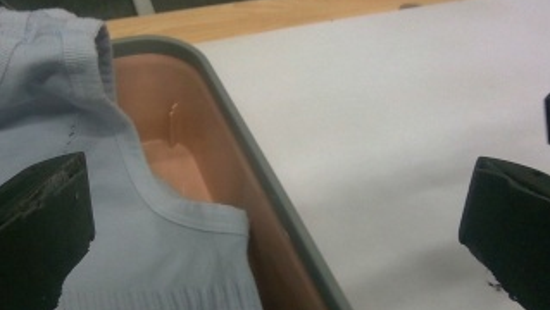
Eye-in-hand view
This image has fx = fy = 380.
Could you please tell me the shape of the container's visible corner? Rounded
Relative to the camera, is the spot at (25, 71) nearer than the spot at (419, 128)? Answer yes or no. Yes.
Less than 630 mm from the camera: is that where the spot at (540, 119) is? Answer yes or no. Yes.
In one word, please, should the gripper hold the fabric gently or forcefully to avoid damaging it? Gently
Which sits further from the lens, the pale blue knit garment at (161, 266) or the spot at (378, 157)? The spot at (378, 157).
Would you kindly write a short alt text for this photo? Light blue garment draped over a bin's edge
Which is farther from the spot the photo was taken from, the spot at (207, 298) or the spot at (437, 291)? The spot at (437, 291).
